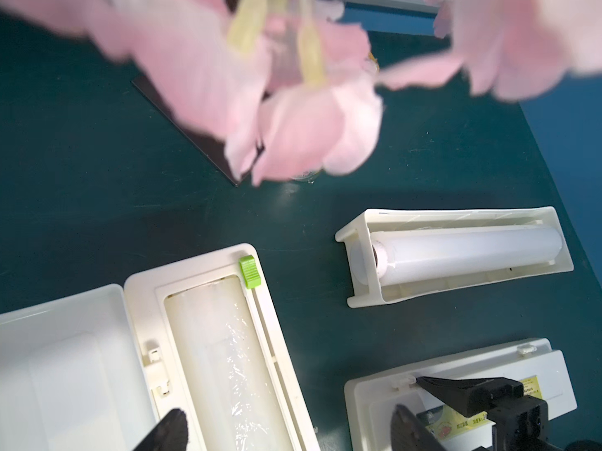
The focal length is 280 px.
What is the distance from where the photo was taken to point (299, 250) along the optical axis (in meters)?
0.304

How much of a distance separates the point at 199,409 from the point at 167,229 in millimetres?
150

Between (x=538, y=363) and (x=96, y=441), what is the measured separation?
0.477 metres

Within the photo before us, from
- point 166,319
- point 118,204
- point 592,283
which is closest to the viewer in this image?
point 166,319

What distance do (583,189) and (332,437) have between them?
0.615m

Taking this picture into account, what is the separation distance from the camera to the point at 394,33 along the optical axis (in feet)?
1.568

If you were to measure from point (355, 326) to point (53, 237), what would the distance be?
296 mm

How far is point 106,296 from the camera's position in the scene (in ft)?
0.532

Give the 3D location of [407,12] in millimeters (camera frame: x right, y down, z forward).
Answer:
(164, -309, 472)

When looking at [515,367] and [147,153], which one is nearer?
[147,153]

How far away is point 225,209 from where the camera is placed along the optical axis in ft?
0.929

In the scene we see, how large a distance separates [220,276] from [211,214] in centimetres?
9.8

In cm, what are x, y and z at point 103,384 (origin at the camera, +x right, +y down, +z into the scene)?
(-11.6, 8.7, 15.0)

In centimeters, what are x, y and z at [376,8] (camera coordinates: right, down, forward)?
(10.8, -29.6, 44.2)

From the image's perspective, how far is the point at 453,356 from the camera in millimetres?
340

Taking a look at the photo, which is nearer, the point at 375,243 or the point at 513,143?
the point at 375,243

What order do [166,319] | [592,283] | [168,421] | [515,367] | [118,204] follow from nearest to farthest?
1. [168,421]
2. [166,319]
3. [118,204]
4. [515,367]
5. [592,283]

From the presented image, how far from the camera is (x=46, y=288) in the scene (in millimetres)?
206

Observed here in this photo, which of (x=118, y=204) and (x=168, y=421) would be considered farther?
(x=118, y=204)

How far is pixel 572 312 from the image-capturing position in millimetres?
472

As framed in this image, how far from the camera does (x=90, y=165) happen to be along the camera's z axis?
9.65 inches

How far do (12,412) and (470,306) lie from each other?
1.505 ft

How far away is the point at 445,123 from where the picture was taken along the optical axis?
0.469 meters
